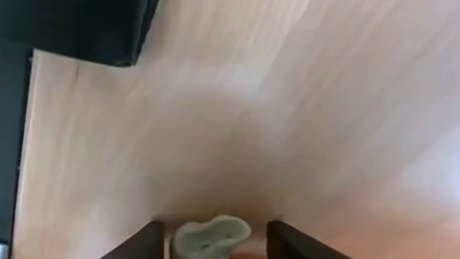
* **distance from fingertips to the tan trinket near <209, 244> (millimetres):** 6
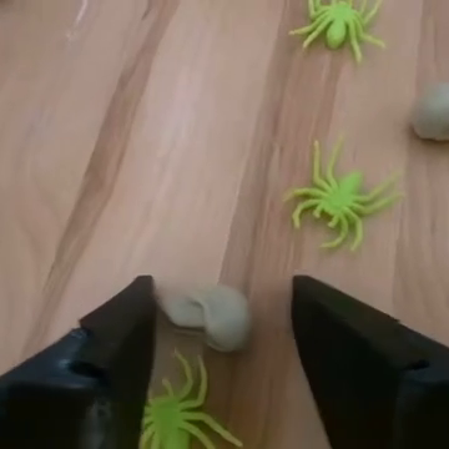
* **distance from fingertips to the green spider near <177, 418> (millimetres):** 31
